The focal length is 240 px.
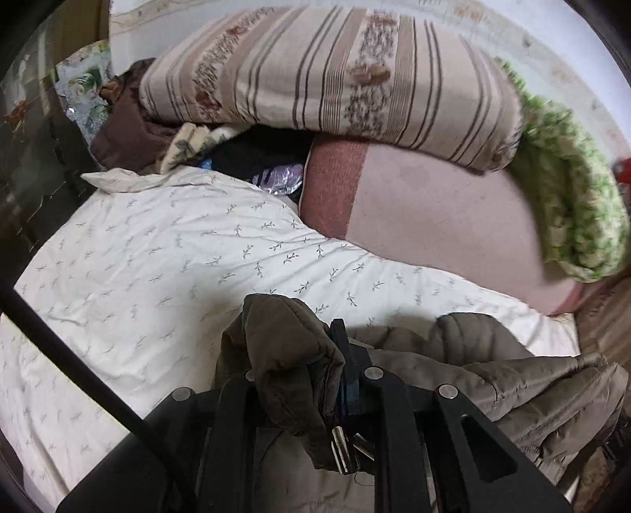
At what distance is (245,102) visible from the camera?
1.095ft

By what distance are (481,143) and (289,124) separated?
0.32 m

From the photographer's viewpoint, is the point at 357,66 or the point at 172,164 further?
the point at 172,164

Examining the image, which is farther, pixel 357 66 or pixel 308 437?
pixel 357 66

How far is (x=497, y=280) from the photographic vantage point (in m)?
0.39

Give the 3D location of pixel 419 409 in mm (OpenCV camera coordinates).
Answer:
(35, 48, 65)

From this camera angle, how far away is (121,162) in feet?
1.25

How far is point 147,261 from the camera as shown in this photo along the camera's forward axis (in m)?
0.33

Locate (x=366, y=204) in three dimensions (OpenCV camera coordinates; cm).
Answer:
(8.8, -10.5, 39.8)

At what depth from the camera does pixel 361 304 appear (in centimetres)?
36.2

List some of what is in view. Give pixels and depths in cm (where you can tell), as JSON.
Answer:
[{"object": "striped bolster", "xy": [323, 75], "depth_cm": 28.3}, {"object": "olive padded jacket", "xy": [493, 379]}, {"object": "white sprigged sheet", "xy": [166, 268], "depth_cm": 33.2}]

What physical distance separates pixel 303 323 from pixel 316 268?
0.30m

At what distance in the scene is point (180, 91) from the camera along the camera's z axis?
328 mm

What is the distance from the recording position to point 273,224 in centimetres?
42.8

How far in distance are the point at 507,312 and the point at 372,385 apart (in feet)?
1.54

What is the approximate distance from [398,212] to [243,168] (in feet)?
1.05

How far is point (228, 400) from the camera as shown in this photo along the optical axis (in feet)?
0.22

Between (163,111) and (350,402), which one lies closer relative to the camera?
(350,402)
